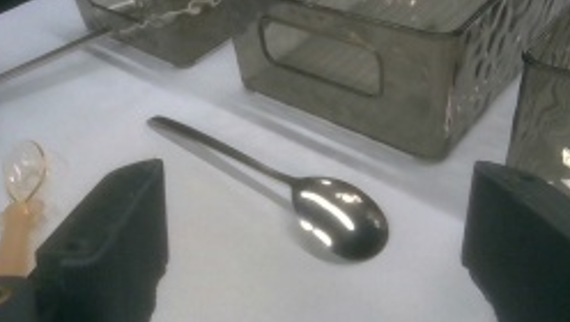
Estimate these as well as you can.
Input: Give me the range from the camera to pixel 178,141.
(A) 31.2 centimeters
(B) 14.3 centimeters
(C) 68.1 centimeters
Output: A
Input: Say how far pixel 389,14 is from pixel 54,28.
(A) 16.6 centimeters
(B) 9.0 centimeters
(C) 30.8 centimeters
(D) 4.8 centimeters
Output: C
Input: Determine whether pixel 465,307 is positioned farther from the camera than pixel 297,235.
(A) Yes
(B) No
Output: B
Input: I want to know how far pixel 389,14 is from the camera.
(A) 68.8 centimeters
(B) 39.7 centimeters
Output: B
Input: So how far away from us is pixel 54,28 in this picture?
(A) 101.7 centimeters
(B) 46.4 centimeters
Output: B
